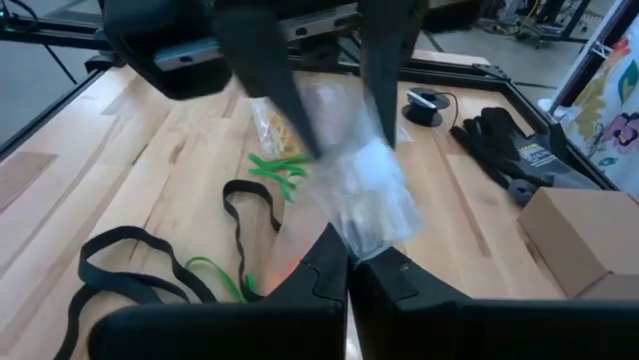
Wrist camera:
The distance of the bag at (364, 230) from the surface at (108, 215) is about 32 cm.
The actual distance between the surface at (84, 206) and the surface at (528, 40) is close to 430 cm.
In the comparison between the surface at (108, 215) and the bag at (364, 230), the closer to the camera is the bag at (364, 230).
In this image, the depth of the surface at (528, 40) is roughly 346 cm.
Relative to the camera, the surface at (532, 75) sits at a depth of 277 cm.
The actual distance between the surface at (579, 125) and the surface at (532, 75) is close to 173 cm.
